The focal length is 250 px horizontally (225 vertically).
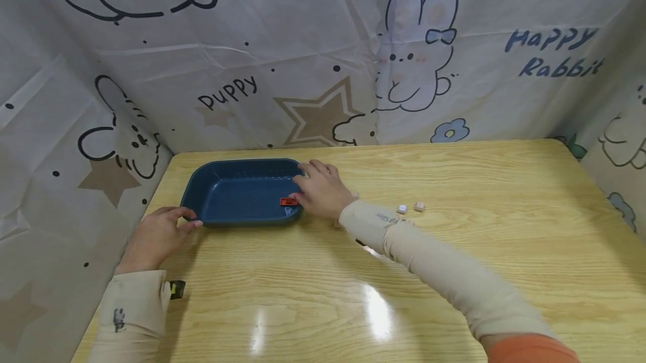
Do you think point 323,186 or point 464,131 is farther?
point 464,131

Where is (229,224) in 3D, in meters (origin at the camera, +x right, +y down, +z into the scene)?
(-0.209, 0.100, 0.529)

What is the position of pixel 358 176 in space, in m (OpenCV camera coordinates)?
(0.070, -0.014, 0.595)

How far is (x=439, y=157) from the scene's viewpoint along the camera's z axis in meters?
0.620

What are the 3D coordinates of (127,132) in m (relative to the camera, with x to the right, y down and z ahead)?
(-0.435, -0.119, 0.543)

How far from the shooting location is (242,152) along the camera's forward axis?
63.8cm

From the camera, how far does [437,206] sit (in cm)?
54.0

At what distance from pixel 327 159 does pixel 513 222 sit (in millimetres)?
429

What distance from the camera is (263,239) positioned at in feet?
1.670

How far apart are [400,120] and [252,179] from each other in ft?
1.291

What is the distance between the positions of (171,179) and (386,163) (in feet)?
1.752

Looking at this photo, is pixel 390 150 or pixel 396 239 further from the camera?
pixel 390 150

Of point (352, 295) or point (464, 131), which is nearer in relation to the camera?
point (352, 295)

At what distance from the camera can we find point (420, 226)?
1.675 feet

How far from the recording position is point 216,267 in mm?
477

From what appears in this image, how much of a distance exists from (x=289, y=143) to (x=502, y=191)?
511 mm

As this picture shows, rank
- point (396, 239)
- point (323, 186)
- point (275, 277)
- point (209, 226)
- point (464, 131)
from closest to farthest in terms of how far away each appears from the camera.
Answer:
point (396, 239), point (323, 186), point (275, 277), point (209, 226), point (464, 131)

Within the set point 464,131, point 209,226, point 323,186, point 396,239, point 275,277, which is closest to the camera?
point 396,239

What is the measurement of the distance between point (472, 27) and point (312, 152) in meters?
0.420

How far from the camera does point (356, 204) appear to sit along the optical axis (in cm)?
38.0

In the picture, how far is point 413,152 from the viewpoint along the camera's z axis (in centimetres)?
63.3

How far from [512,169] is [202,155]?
0.750 m

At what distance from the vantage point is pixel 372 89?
0.518 metres
